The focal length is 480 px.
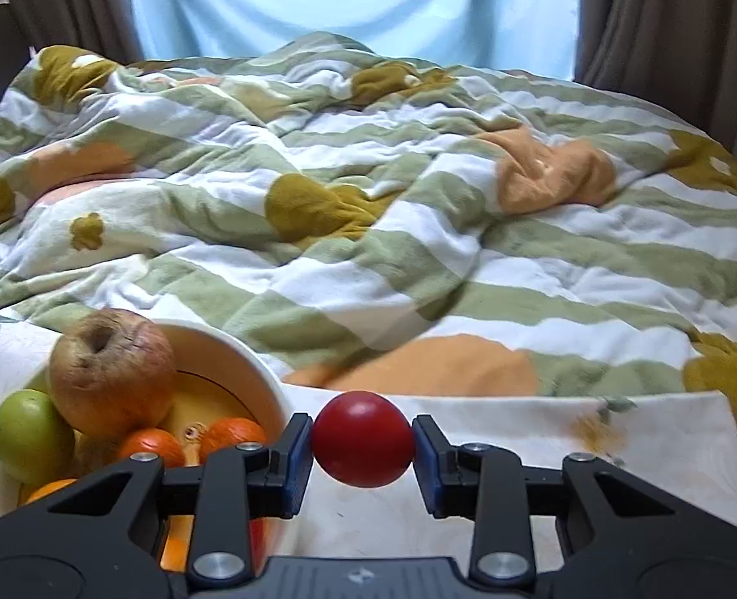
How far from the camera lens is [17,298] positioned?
1.990 ft

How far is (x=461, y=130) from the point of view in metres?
0.777

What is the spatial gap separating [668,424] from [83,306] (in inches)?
26.69

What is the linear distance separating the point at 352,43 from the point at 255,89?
35.2cm

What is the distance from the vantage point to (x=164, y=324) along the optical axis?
0.260 metres

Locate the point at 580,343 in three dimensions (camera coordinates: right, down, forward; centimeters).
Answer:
(21.0, 4.2, 44.6)

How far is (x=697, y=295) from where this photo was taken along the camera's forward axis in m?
0.516

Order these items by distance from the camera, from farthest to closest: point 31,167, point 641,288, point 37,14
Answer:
point 37,14 → point 31,167 → point 641,288

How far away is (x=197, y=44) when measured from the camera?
4.317 ft

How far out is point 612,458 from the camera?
224 mm

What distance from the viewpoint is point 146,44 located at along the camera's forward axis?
1.265 meters

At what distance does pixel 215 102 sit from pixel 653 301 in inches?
30.31

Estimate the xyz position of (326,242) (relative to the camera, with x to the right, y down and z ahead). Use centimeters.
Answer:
(-4.8, -6.6, 55.2)

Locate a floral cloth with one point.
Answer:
(579,442)

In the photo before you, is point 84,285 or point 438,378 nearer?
point 438,378

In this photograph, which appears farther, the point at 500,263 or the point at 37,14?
the point at 37,14

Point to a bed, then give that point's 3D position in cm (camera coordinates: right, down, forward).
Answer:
(417, 223), at (5.6, -8.8, 55.1)

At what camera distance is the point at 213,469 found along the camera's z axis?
0.087 metres

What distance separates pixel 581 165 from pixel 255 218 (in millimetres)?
483
